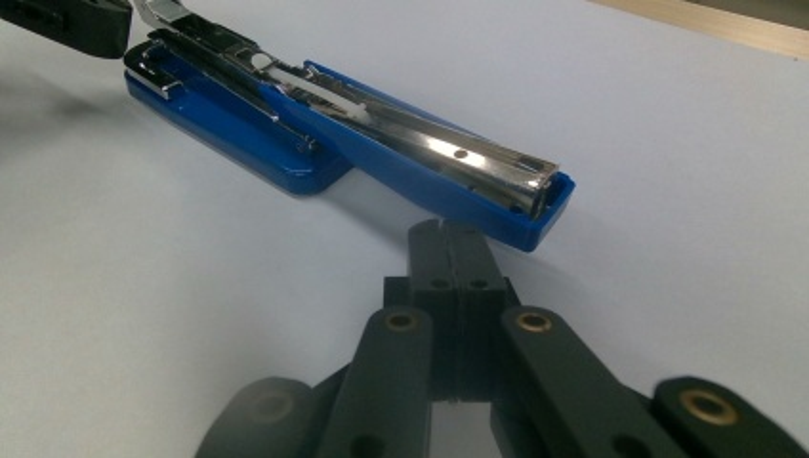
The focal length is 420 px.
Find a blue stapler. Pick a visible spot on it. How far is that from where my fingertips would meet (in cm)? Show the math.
Where the fingertips would meet: at (436, 260), depth ≈ 11.2 cm
Blue stapler: at (296, 119), depth ≈ 15.1 cm
Ahead = object depth - fingertip depth = 15.1 - 11.2 = 3.9 cm
Right of the fingertips ≈ -4.8 cm
Down from the fingertips ≈ -4.9 cm
Total distance = sqrt(ahead^2 + right^2 + down^2) = sqrt(3.9^2 + (-4.8)^2 + (-4.9)^2) = 7.9 cm
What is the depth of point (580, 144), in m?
0.18
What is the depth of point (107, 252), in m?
0.14
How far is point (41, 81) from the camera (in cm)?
21.1
